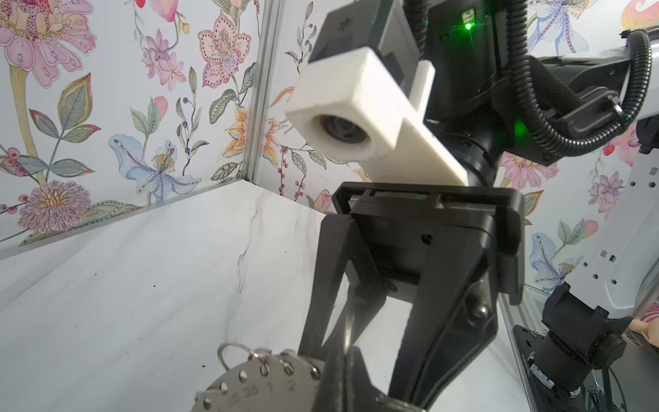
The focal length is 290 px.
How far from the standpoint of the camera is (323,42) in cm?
9.8

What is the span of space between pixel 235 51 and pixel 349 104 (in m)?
0.731

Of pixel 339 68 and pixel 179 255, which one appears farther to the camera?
pixel 179 255

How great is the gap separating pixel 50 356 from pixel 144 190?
0.359 meters

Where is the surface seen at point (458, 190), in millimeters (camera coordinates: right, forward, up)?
(63, 136, 7)

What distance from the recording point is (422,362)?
0.103m

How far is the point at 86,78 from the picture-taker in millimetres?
450

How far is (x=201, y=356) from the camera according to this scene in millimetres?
343

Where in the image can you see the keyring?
(245, 400)

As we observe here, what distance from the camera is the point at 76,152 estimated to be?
1.552 feet

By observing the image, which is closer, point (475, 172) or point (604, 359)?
point (475, 172)

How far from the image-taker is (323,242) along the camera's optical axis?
15.4cm

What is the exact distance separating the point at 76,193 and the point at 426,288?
1.941 feet

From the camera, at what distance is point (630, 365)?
51.5cm

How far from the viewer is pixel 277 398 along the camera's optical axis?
0.114m

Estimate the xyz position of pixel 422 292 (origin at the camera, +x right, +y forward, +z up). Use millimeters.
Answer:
(38, 114, -33)

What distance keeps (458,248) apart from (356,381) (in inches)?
2.58

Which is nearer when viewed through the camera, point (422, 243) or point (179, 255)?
point (422, 243)
